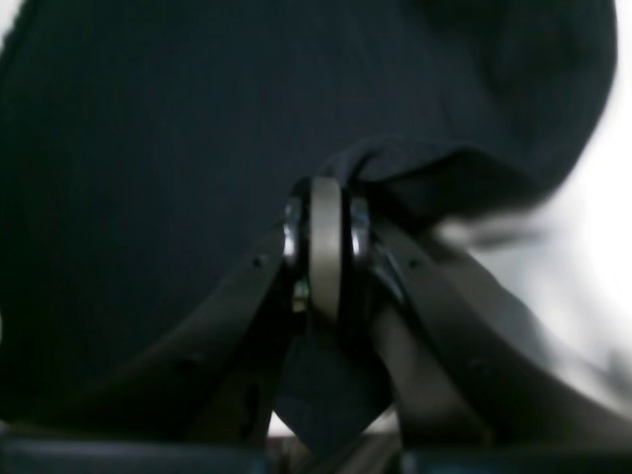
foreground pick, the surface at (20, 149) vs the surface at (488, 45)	The surface at (488, 45)
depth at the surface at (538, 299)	0.14m
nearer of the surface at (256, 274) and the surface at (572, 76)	The surface at (256, 274)
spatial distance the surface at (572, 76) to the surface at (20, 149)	0.55m
